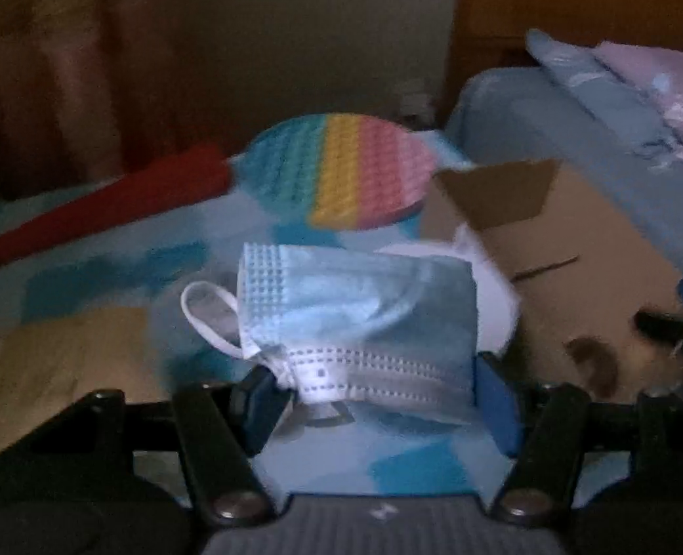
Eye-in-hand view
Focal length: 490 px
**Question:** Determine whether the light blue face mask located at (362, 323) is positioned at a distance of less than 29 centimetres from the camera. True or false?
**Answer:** true

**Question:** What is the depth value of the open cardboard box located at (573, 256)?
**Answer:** ~38.4 centimetres

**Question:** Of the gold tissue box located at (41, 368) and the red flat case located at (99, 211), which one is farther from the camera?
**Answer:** the red flat case

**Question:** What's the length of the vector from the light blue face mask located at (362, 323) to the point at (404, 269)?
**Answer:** ~2.1 centimetres

